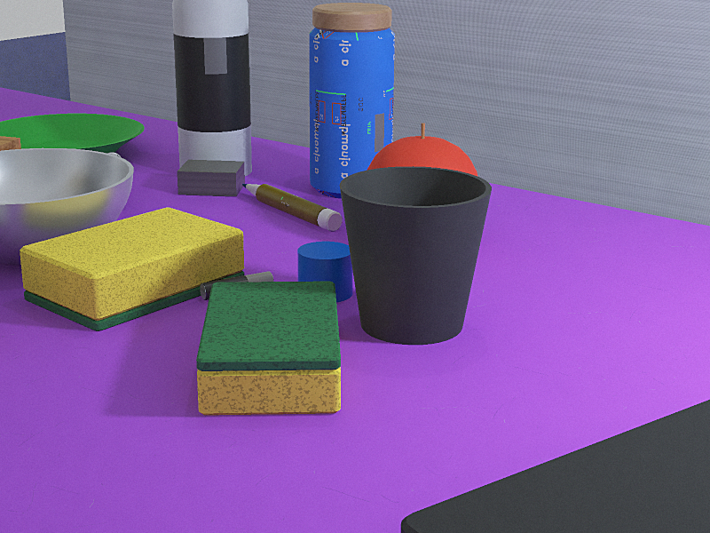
How far are the cylinder seen at (327,266) and the block seen at (210,178) from each other? I need it in cm. No need to be exact. Number only.
24
Depth estimate for the cylinder seen at (327,266), please. I need it in cm. No need to be exact. Number only.
65
Q: distance between the sponge seen at (130,266) and the plate seen at (73,131)? I need it in cm. No need to be exact. Number only.
45
distance from camera to the plate seen at (73,131)? I need it in cm. No need to be exact. Number only.
103
What is the Euclidean distance between point (402,258) and point (277,43)? I need it in cm. No need to be exact. Number only.
79
The sponge seen at (130,266) and the block seen at (210,178): which is further from the camera?
block
Depth estimate for point (277,43), please. I need it in cm. No need to be exact. Number only.
133
Estimate how far from the lens point (511,300) is. I need it in cm. No need to be exact. Number only.
67
